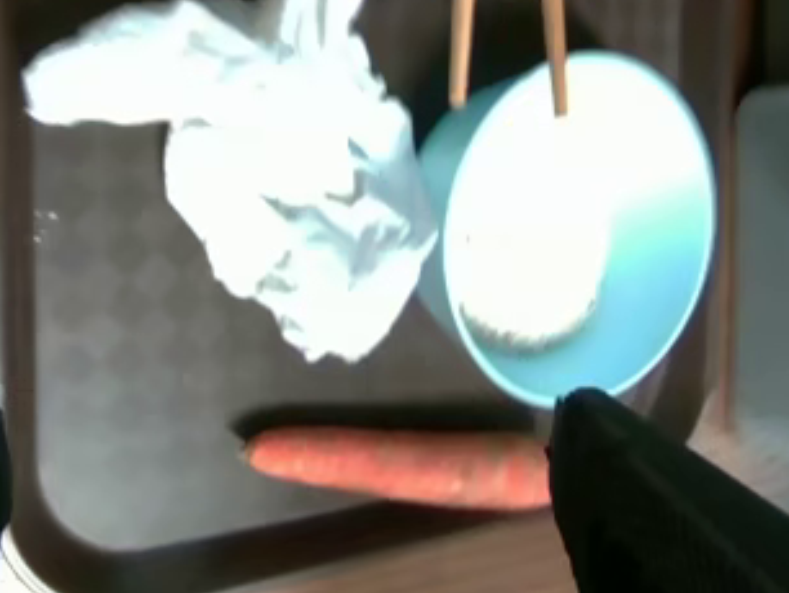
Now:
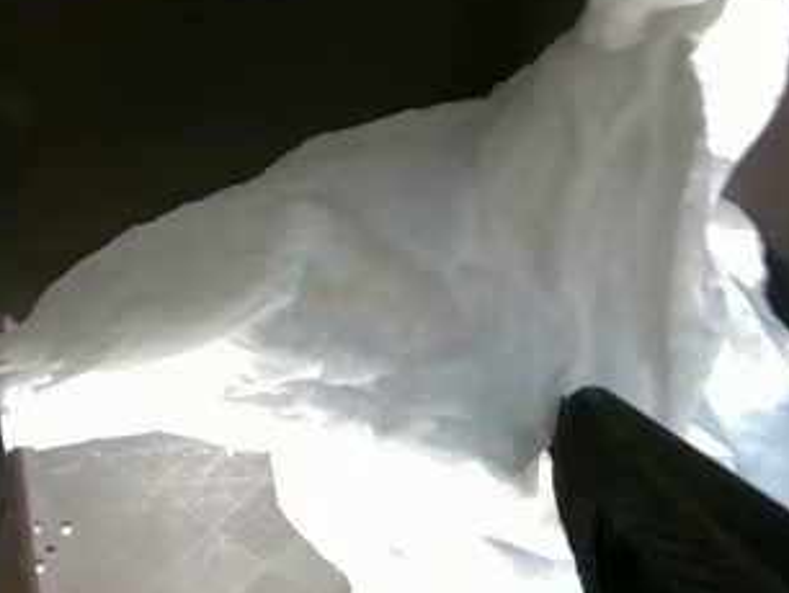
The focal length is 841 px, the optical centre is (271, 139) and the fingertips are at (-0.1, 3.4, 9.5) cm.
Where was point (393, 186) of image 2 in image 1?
[221, 19]
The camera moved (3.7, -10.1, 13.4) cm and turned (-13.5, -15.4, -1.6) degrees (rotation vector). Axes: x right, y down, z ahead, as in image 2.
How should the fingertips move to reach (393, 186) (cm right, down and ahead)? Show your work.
Match in image 1: (221, 19)
Lens distortion: small
With the camera's turn undone = (221, 19) rotated by (13.5, 15.4, 1.6) degrees = (462, -199)
Shift in y = -199 - 186 = -385 px
Pixels from centre = -199 - 139 = -338 px
Depth = (focal length × move down - pixels from centre × move ahead) / shift = (841 × (-10.1) - (-338) × 13.4) / (-385) = (-8494.1 - (-4529.2)) / (-385) = -3964.9 / (-385) = 10.3 cm
Right of the camera = (x - centre x) × depth / focal length = (393 - 271) × 10.3 / 841 = 1.5 cm
Down from the camera = (y - centre y) × depth / focal length = (186 - 139) × 10.3 / 841 = 0.6 cm
Offset = (right, down, depth) - fingertips = (1.5, 0.6, 10.3) - (-0.1, 3.4, 9.5) = (1.6, -2.8, 0.8) cm
Is that point where the fingertips would close? no
